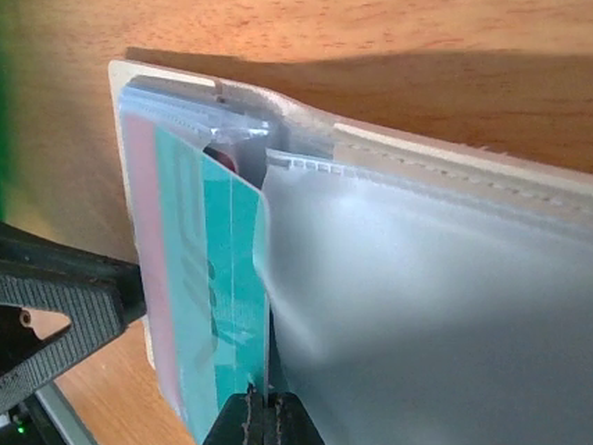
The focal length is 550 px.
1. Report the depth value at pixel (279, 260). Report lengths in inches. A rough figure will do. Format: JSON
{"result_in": 4}
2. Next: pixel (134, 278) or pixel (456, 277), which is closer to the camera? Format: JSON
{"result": "pixel (456, 277)"}
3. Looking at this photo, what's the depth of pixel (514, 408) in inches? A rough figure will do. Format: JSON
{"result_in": 3}
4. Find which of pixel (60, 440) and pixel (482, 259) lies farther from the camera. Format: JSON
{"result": "pixel (60, 440)"}
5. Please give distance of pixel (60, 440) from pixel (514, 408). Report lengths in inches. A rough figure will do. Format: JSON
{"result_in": 14}
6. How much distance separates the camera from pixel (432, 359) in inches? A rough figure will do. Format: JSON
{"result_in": 3}
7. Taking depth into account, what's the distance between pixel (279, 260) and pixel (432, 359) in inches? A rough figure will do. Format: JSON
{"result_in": 1}
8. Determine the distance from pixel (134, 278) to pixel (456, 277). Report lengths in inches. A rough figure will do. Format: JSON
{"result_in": 5}
